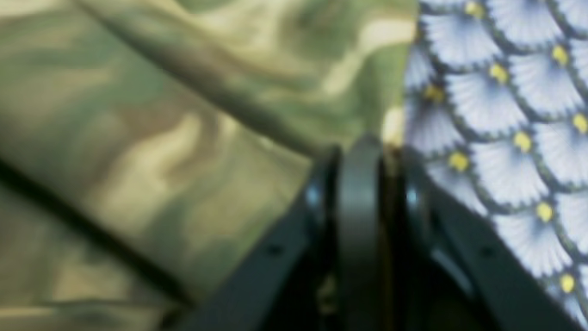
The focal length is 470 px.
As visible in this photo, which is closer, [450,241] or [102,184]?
[450,241]

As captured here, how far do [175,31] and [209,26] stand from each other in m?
0.010

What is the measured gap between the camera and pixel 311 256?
8.9cm

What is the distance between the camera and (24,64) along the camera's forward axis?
15.7 centimetres

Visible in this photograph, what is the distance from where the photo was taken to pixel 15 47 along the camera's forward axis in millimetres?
159

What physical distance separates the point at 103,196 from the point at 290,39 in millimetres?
73

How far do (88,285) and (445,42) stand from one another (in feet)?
0.479

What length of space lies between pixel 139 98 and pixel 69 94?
1.9cm

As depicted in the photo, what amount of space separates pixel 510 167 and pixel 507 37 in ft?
0.167

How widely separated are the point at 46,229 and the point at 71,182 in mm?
19

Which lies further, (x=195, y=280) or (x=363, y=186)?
(x=195, y=280)

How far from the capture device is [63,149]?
0.149 meters

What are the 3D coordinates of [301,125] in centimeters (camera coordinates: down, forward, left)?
(-1.2, 15.0, -0.3)

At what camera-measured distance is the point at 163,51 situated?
0.159 meters

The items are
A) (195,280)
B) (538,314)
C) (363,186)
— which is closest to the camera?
(538,314)

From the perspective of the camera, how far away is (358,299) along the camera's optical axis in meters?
0.095

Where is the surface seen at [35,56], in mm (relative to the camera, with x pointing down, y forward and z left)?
(-31, 158, 73)

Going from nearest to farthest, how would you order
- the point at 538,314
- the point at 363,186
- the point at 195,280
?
1. the point at 538,314
2. the point at 363,186
3. the point at 195,280

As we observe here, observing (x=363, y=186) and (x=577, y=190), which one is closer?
(x=363, y=186)

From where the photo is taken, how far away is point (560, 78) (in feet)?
0.559

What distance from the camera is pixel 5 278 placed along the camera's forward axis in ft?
0.500

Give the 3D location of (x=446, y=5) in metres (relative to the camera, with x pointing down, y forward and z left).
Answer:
(-0.061, 0.180, -0.059)

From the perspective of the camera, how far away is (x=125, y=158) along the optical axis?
0.148 meters
